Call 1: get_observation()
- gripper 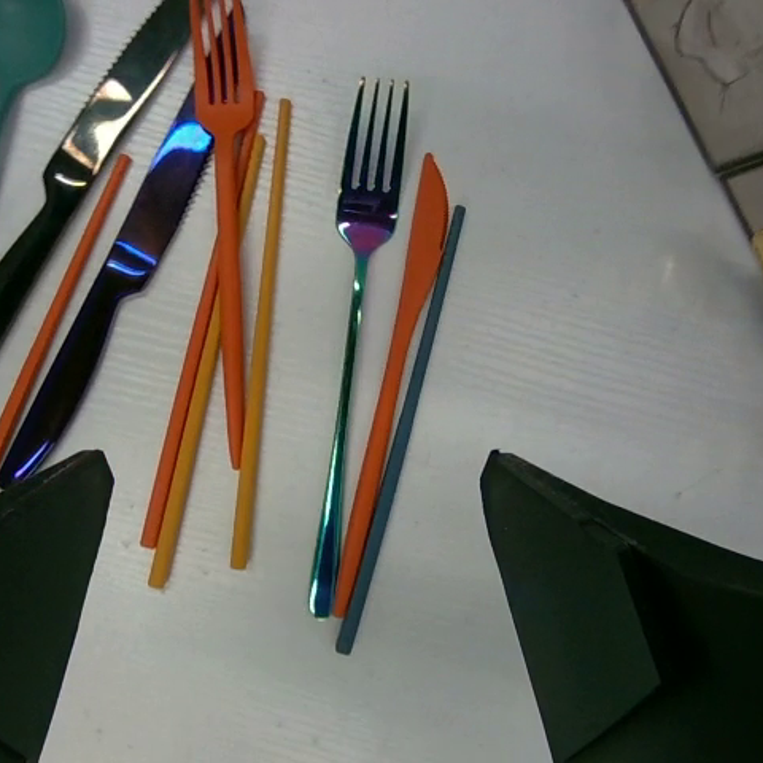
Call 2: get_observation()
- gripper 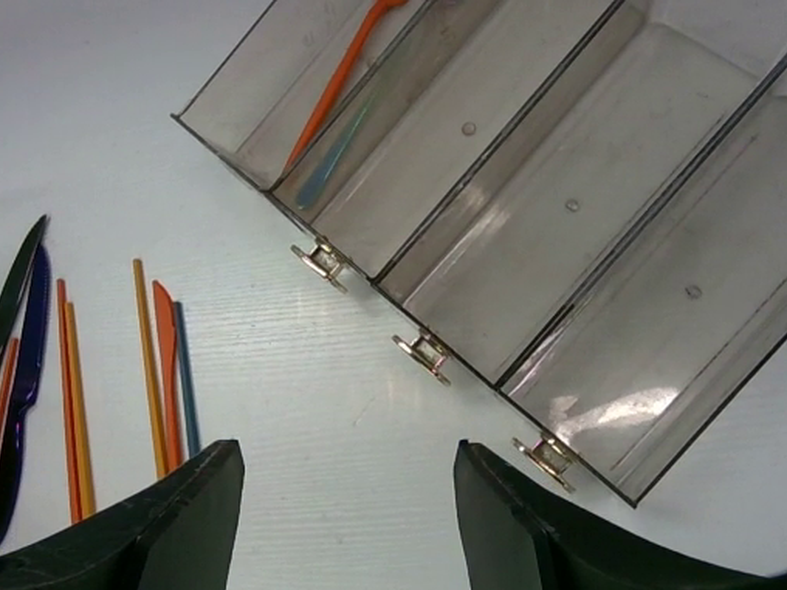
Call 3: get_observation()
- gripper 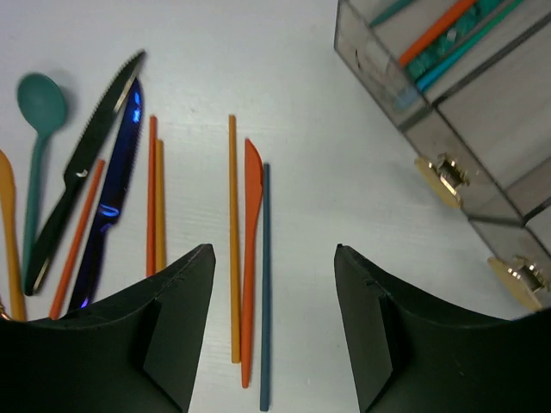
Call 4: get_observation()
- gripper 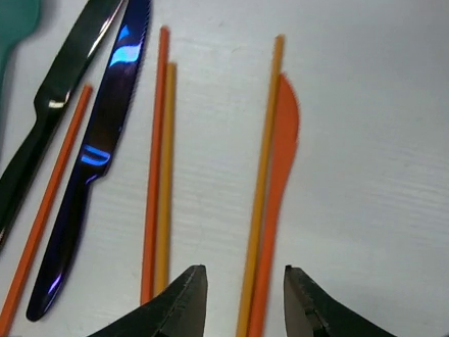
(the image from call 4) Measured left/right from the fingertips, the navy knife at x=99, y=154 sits 8cm left.
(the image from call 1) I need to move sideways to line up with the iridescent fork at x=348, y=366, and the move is 2cm right.
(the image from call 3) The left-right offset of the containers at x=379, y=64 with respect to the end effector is 6cm right.
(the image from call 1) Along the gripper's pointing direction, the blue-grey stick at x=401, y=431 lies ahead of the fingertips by 7cm.
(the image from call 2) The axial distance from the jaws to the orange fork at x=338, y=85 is 31cm.
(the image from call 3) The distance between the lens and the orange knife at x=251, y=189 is 26cm.
